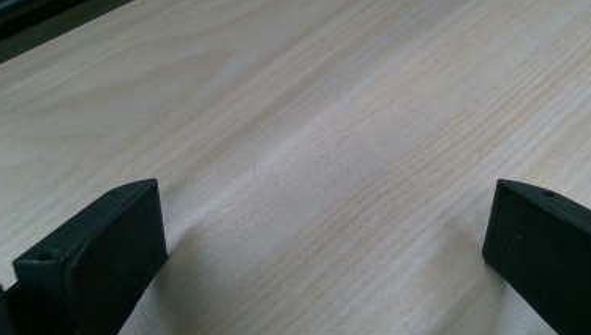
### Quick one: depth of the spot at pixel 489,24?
Close to 18.3 centimetres.

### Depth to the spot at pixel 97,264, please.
About 6.6 centimetres from the camera.

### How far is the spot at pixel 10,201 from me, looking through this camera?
Around 13.2 centimetres.

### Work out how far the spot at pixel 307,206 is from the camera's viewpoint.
I'd say 13.1 centimetres.

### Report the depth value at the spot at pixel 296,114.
Maybe 15.3 centimetres.

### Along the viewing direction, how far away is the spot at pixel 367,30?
It's 18.0 centimetres away.

